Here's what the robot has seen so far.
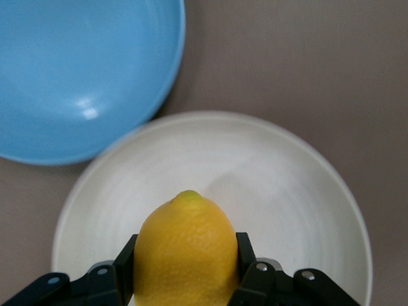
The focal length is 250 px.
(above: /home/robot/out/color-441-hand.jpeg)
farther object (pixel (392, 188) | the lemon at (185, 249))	pixel (392, 188)
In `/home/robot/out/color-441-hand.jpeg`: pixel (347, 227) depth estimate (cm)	17.5
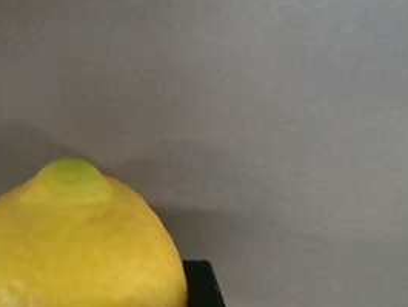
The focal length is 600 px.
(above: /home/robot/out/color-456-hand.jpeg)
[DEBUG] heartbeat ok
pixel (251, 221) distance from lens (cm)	18.6
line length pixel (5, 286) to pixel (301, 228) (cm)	9.2
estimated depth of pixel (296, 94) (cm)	17.3
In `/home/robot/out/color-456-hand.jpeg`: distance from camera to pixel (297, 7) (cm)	16.4
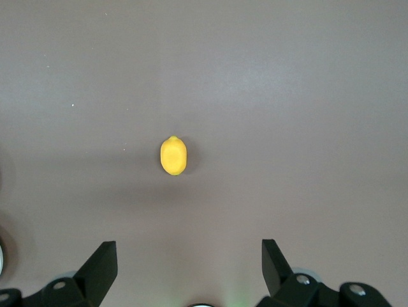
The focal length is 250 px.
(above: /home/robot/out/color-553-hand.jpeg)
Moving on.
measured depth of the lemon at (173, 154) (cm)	55.1
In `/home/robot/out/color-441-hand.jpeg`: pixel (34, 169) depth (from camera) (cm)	20.1
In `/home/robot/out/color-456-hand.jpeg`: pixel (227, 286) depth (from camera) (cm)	19.3
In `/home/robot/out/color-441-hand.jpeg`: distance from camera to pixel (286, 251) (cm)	19.3
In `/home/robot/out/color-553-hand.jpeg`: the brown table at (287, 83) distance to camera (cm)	57.2
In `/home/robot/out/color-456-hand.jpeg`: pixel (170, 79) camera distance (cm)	16.8
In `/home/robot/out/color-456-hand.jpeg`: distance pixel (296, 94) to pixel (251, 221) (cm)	4.1
